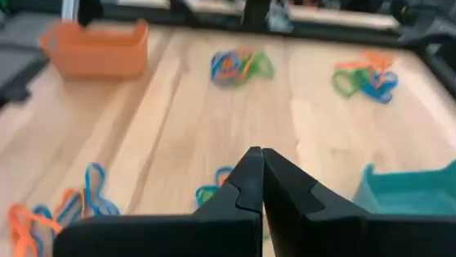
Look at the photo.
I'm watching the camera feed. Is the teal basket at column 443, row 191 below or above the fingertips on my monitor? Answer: below
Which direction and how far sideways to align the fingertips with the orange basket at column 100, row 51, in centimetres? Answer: left by 21.5 cm
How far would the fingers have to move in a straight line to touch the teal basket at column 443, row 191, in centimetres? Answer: ~32.6 cm
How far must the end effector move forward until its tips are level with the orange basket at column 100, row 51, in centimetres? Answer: ~30.5 cm
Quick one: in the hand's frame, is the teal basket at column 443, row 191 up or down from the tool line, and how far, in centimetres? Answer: down by 14.3 cm
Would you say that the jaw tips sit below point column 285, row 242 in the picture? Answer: no
